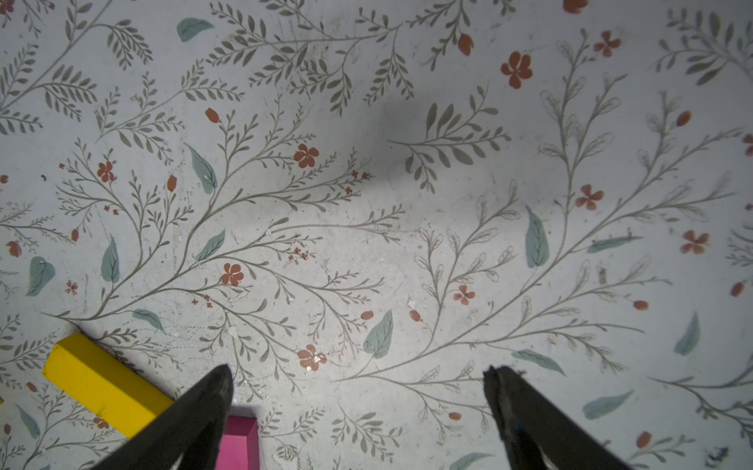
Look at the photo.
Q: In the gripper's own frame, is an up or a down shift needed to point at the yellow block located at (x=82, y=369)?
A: Down
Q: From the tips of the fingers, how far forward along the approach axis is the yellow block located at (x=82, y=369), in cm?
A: 5.8 centimeters
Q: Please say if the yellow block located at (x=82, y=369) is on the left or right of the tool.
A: Left
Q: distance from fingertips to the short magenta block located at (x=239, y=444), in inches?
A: 5.8 inches
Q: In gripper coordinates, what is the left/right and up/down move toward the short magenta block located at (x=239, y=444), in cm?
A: Left by 8.7 centimeters, down by 11.4 centimeters
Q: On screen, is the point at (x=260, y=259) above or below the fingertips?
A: Above
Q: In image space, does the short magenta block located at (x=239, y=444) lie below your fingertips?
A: Yes
